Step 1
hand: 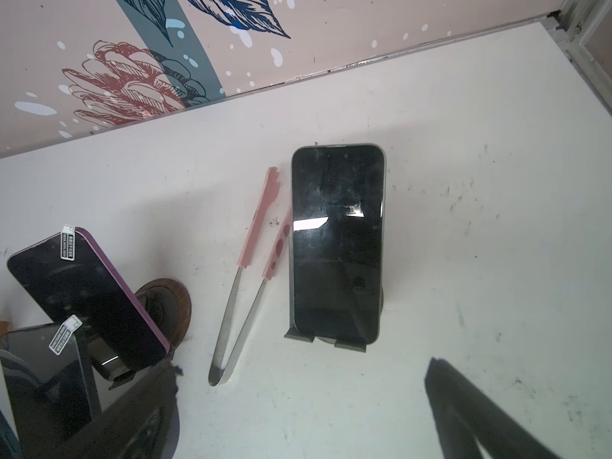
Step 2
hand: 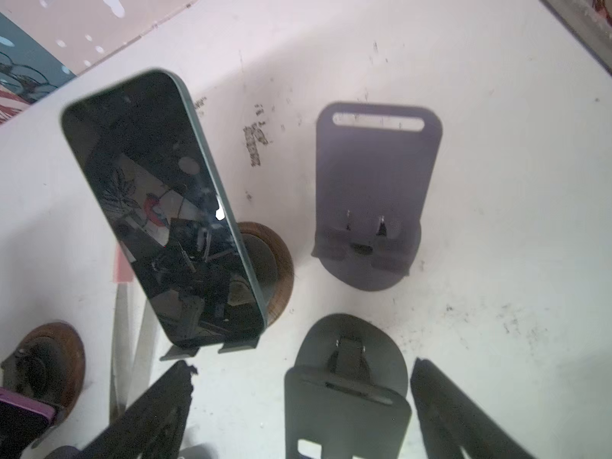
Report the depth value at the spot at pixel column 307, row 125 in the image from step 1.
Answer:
38.9 centimeters
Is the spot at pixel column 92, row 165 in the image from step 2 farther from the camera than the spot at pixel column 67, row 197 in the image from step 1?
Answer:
no
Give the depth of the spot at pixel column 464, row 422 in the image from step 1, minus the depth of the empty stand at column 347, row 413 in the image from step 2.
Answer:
-5.2 centimeters
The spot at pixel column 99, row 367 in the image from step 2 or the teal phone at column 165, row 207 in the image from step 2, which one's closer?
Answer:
the teal phone at column 165, row 207 in the image from step 2
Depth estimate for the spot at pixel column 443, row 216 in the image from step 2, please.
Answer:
20.7 centimeters
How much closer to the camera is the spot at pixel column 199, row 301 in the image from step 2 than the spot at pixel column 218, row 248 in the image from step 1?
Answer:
18.0 centimeters
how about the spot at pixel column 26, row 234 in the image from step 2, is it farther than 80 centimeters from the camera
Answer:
no
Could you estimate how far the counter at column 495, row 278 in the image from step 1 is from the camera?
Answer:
25.8 centimeters
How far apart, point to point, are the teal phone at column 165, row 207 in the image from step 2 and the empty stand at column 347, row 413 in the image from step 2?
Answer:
13.6 centimeters
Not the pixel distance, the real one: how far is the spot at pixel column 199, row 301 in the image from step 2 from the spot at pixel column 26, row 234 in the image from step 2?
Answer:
30.9 centimeters
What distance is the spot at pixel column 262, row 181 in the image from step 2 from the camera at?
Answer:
24.9 centimeters
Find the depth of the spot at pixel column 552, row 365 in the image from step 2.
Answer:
17.2 centimeters
